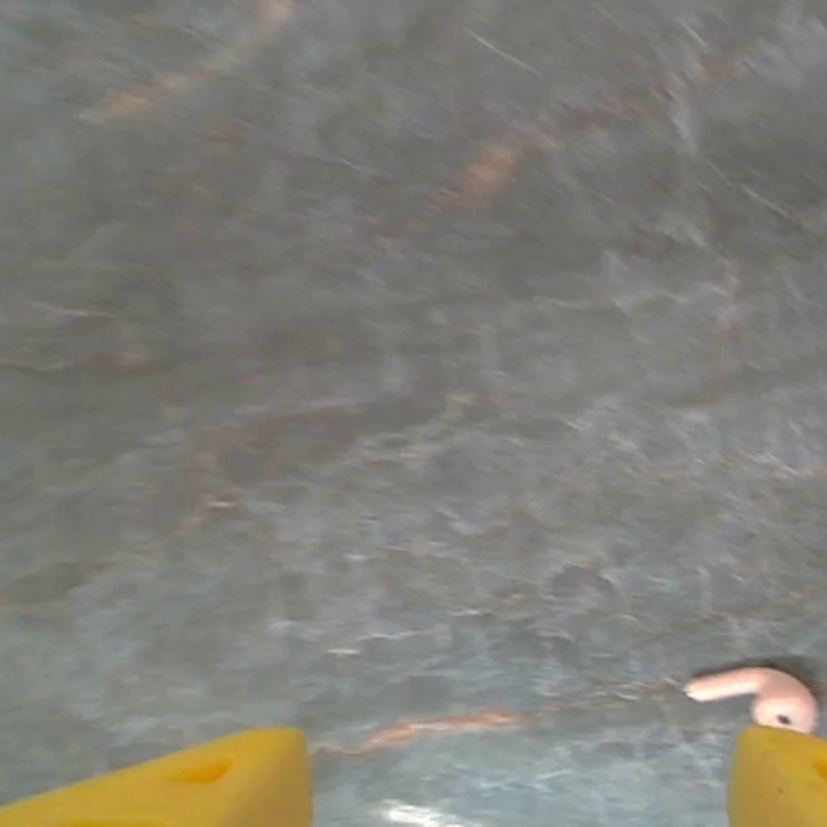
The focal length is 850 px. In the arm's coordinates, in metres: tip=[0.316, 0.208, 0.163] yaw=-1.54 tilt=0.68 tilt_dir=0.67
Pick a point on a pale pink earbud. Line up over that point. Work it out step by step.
Pale pink earbud: pixel (782, 702)
Going straight down, the gripper lands at: (754, 617)
Error right in the picture ≈ 0.007 m
Error up in the picture ≈ -0.020 m
Picture right, in the arm's axes = (cos(yaw), sin(yaw)) = (cos(-1.54), sin(-1.54)) = (0.031, -1.000)
Picture up, in the arm's axes = (-sin(yaw), cos(yaw)) = (1.000, 0.031)
Move = error right × picture right + error up × picture up = 0.007 × (0.031, -1.000) + (-0.020) × (1.000, 0.031) = (-0.020, -0.008) m
New position = tip + move = (0.316, 0.208) + (-0.020, -0.008) = (0.296, 0.200) m
Distance to move = √((-0.020)² + (-0.008)²) = 0.022 m
Lined up before moving (within 0.02 m)? 0.022 ≥ 0.02, so no
